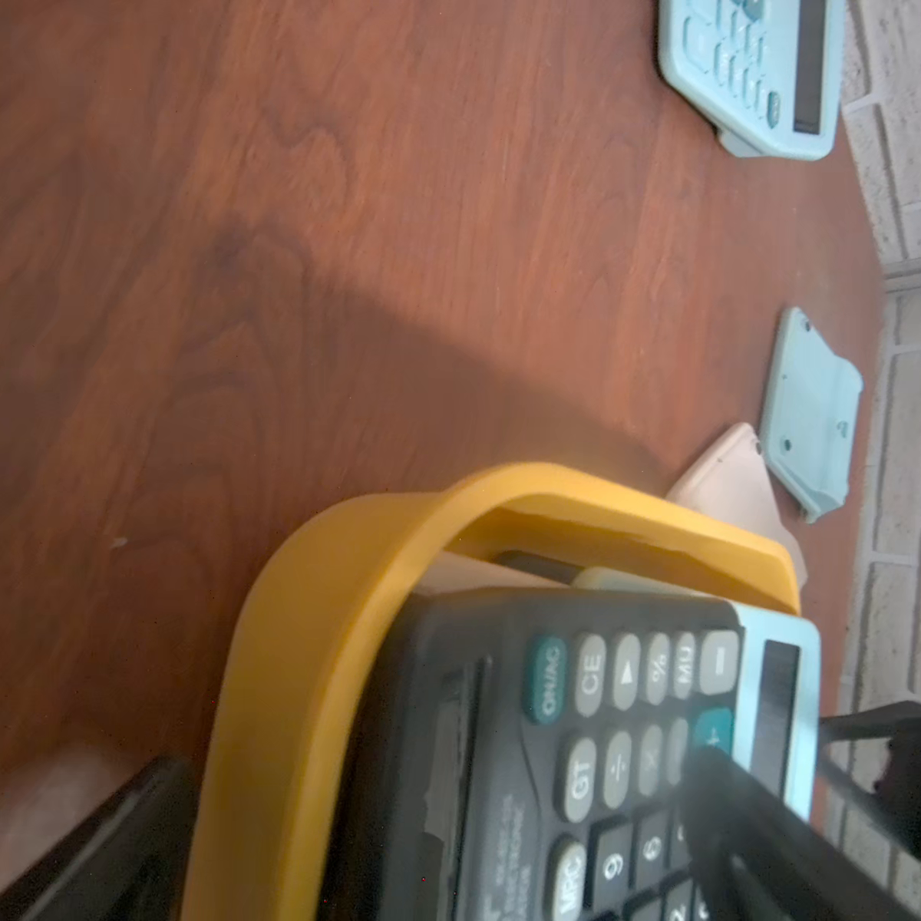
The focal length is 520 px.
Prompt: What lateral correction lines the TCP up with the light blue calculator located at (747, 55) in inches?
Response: right: 6.3 inches

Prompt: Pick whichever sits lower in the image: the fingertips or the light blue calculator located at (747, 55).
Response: the fingertips

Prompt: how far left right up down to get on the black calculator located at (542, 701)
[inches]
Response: right: 0.7 inches and up: 0.6 inches

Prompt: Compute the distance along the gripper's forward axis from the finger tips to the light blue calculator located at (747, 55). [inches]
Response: 10.7 inches

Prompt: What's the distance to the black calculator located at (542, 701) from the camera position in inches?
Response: 3.5 inches

